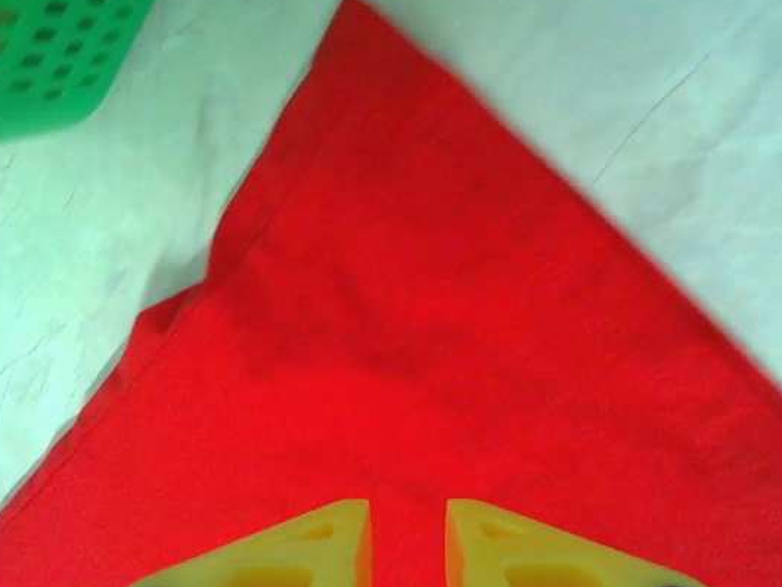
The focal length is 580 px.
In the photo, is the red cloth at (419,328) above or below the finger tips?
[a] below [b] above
[b] above
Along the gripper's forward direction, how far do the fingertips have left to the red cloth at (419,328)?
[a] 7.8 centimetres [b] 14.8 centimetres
[a] 7.8 centimetres
